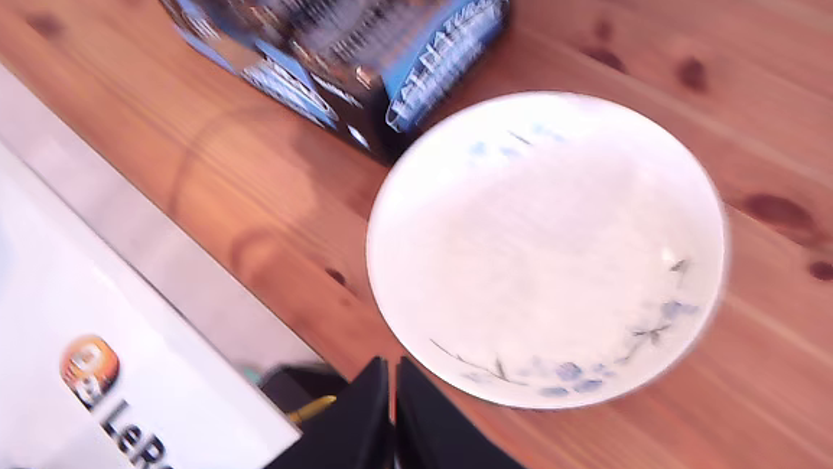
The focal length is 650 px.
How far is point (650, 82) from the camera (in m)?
0.43
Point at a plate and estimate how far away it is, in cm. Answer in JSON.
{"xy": [549, 233], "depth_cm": 39.6}
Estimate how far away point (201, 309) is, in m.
0.43
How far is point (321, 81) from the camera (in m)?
0.39
